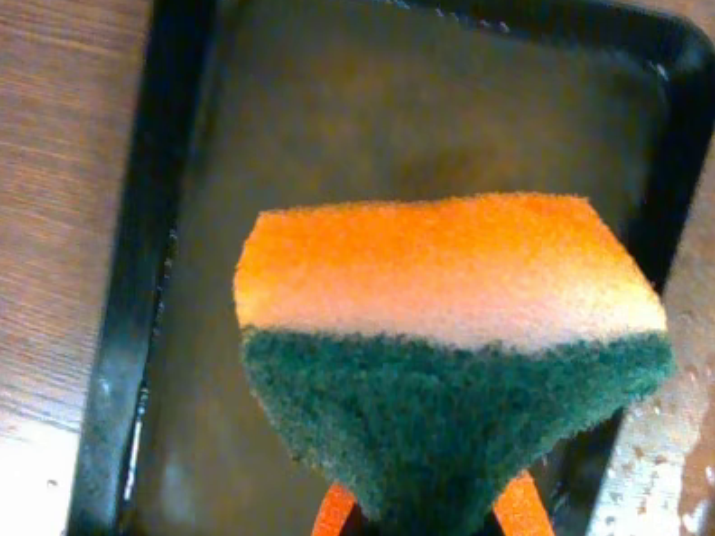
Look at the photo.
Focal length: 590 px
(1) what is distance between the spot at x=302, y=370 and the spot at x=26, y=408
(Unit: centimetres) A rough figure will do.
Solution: roughly 26 cm
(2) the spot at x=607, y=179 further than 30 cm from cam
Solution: no
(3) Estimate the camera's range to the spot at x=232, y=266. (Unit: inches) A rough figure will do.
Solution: roughly 10 in
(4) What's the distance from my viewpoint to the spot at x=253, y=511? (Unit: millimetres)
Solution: roughly 259 mm
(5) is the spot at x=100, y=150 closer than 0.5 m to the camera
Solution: yes
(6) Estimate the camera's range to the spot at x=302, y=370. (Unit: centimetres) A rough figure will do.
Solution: roughly 6 cm
